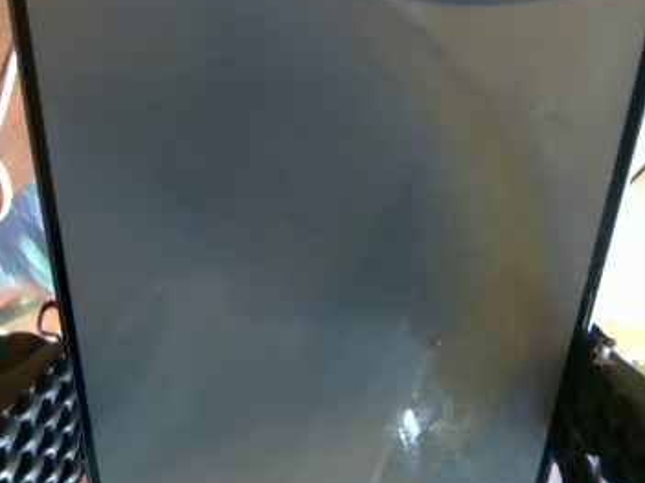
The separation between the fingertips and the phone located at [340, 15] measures 6 cm.
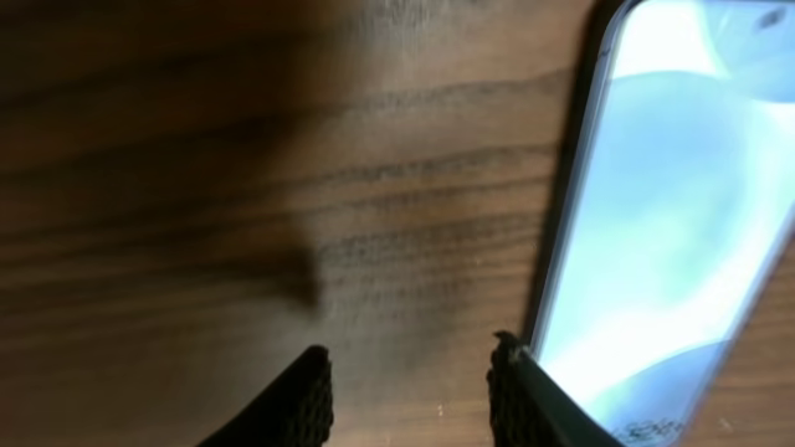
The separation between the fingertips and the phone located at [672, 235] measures 8 cm.
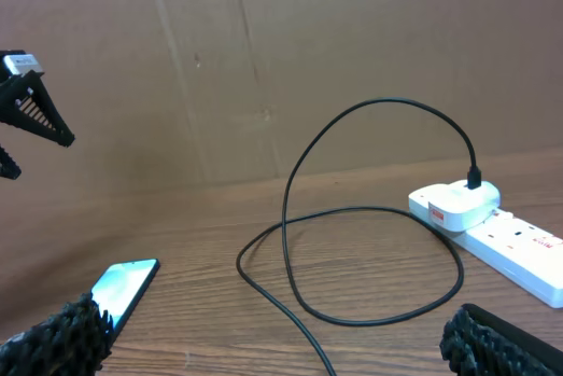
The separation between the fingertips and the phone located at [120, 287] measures 40 cm.
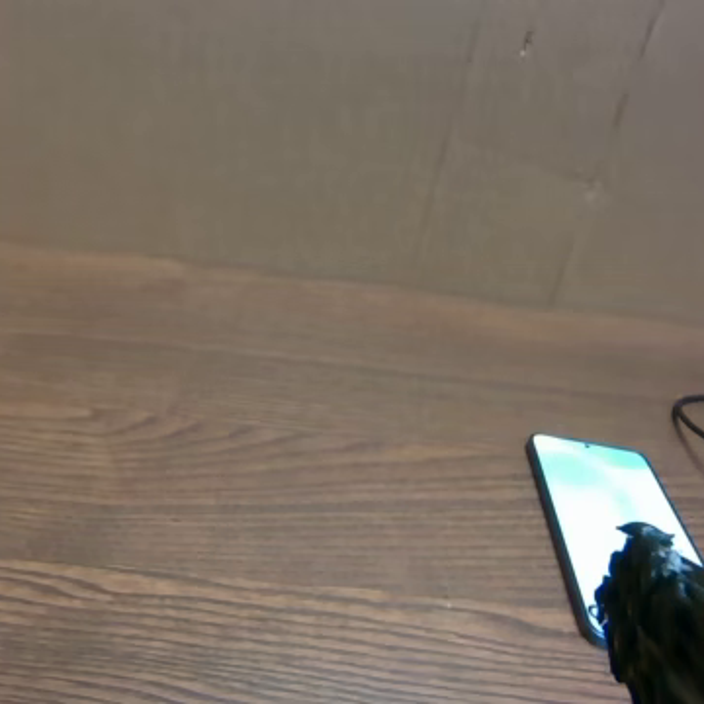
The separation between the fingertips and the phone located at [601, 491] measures 35 cm.
